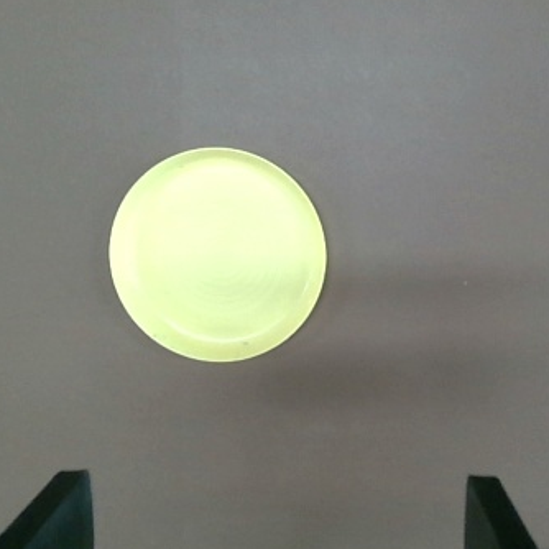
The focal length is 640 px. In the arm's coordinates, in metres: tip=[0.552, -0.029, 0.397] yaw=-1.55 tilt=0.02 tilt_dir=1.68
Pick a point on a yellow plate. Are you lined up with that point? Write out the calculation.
Yellow plate: pixel (217, 242)
Spot straight below the gripper: (316, 272)
Gap right in the image ≈ -0.086 m
Gap up in the image ≈ 0.027 m
Image right, in the arm's axes = (cos(yaw), sin(yaw)) = (cos(-1.55), sin(-1.55)) = (0.021, -1.000)
Image up, in the arm's axes = (-sin(yaw), cos(yaw)) = (1.000, 0.021)
Move = gap right × image right + gap up × image up = -0.086 × (0.021, -1.000) + 0.027 × (1.000, 0.021) = (0.025, 0.087) m
Target = tip + move = (0.552, -0.029) + (0.025, 0.087) = (0.577, 0.058) m
Length of the move = √(0.025² + 0.087²) = 0.091 m
Lined up (within 0.02 m)? 0.091 ≥ 0.02, so no
